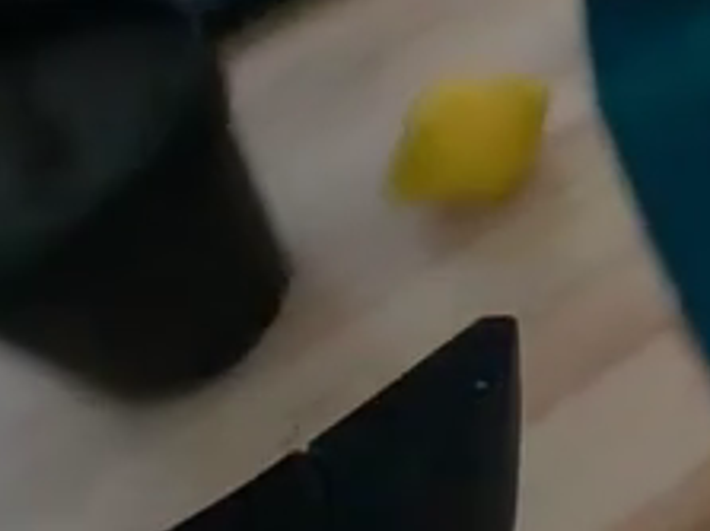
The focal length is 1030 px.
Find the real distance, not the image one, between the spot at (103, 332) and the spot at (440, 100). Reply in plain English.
The distance from the spot at (103, 332) to the spot at (440, 100) is 12.4 centimetres.
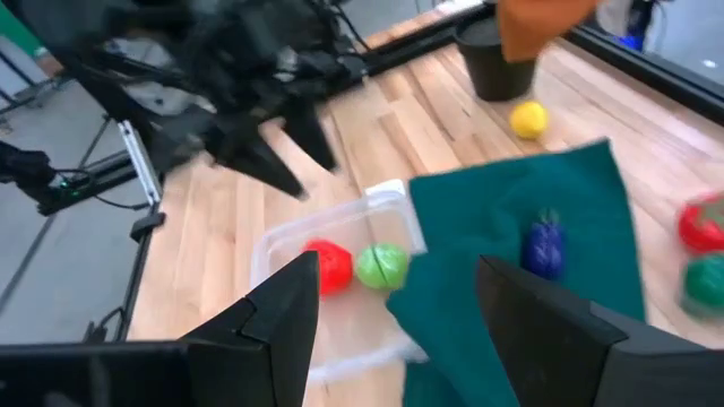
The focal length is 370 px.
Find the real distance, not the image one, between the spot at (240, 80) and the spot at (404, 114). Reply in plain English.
The distance from the spot at (240, 80) to the spot at (404, 114) is 34.0 centimetres.
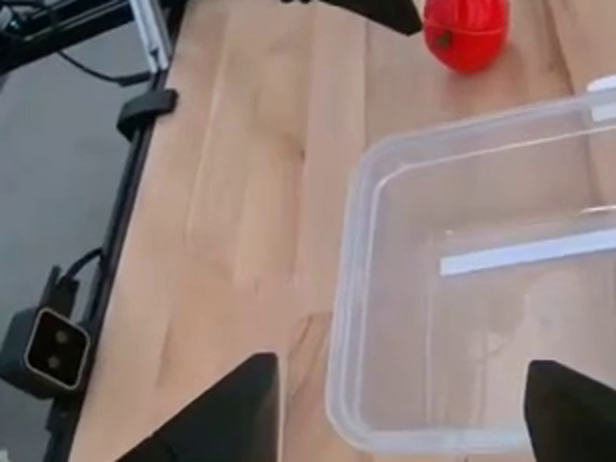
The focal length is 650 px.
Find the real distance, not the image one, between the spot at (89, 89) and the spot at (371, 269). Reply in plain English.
The distance from the spot at (89, 89) to the spot at (371, 269) is 228.1 centimetres.
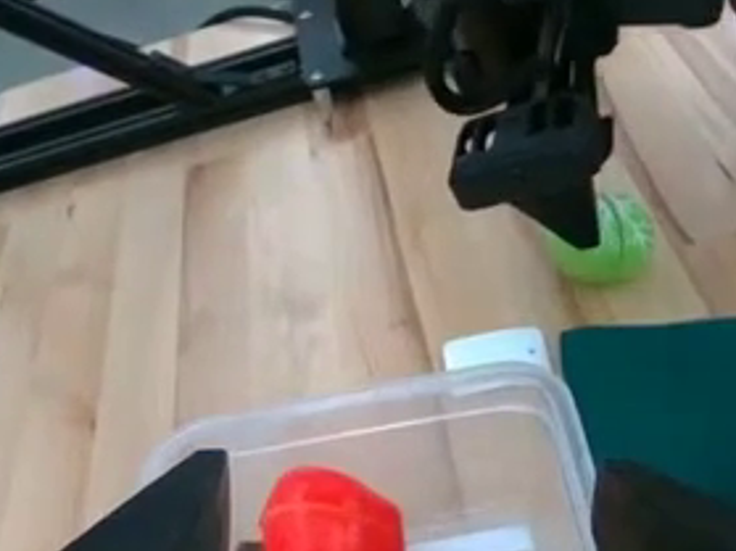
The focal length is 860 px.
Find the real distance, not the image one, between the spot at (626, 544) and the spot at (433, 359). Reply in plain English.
The distance from the spot at (626, 544) to the spot at (433, 359) is 33.8 centimetres.
